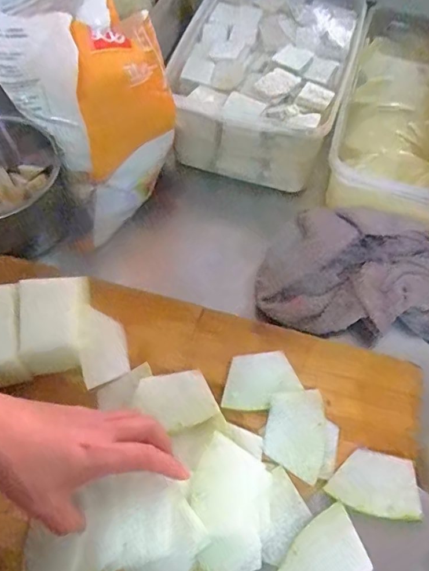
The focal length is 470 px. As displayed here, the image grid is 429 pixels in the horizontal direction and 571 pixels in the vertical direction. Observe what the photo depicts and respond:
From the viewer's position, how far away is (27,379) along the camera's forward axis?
1.344 ft

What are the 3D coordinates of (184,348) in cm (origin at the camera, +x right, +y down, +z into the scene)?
(-2.7, 5.9, 43.6)

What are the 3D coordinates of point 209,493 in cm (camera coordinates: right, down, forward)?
(-0.4, 15.9, 35.2)

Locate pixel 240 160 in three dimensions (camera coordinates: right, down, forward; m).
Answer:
(0.030, -0.142, 0.535)

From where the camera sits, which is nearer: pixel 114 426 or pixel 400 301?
pixel 114 426

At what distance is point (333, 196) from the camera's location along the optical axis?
20.00 inches

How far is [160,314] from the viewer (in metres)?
0.450

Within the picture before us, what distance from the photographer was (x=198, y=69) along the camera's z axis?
0.521 meters

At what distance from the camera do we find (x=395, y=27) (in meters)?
0.565

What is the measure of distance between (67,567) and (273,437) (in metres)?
0.182

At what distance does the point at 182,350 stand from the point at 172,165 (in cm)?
25.2

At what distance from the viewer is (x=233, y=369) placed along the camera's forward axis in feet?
1.390

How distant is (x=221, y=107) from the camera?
1.618 ft

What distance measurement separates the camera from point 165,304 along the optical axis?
45.3 cm

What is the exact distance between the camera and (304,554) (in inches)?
13.37

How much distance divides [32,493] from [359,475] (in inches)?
9.74

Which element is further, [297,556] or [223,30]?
[223,30]

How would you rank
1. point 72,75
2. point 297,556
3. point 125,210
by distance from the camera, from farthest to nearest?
point 125,210 → point 72,75 → point 297,556

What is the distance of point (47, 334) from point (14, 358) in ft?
0.105

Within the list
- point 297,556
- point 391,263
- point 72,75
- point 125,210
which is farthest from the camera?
point 125,210

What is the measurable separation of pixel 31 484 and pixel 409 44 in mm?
613

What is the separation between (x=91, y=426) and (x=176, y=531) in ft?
0.332

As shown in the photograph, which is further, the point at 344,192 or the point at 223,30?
the point at 223,30
